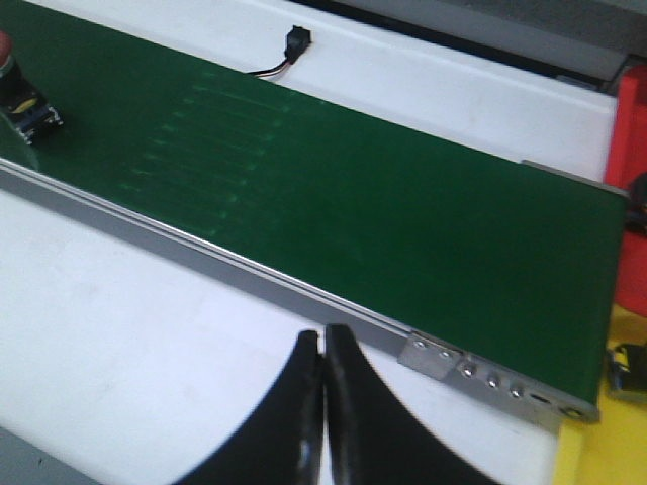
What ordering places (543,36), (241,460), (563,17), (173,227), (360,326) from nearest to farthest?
(241,460), (173,227), (360,326), (563,17), (543,36)

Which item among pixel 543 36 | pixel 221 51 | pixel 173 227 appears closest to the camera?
pixel 173 227

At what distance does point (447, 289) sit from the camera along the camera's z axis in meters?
0.317

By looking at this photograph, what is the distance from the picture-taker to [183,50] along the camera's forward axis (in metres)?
0.518

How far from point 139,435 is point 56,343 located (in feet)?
0.320

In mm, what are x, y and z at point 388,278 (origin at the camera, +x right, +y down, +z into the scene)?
(44, 31, 321)

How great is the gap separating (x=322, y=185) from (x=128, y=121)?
0.160m

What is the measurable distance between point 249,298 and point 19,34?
302 millimetres

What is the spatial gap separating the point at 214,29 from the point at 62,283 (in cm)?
30.3

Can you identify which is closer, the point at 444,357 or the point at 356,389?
the point at 356,389

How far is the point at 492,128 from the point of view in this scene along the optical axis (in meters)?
0.467

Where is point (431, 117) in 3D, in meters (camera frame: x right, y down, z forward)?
(0.105, -0.107, 0.474)

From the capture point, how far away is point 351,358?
0.095 m

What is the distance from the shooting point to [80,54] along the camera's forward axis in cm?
41.8

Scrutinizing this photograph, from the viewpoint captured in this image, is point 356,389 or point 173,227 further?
point 173,227

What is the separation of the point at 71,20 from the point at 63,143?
5.38 inches

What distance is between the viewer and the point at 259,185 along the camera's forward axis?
1.166 ft

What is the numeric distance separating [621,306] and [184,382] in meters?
0.313

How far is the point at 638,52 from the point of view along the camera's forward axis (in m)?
0.436

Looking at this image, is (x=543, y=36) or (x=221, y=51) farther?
(x=221, y=51)

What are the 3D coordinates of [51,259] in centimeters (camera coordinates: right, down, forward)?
(-21.8, 2.3, 40.6)

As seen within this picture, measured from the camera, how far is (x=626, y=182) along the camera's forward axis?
1.415ft

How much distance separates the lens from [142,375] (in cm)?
36.0
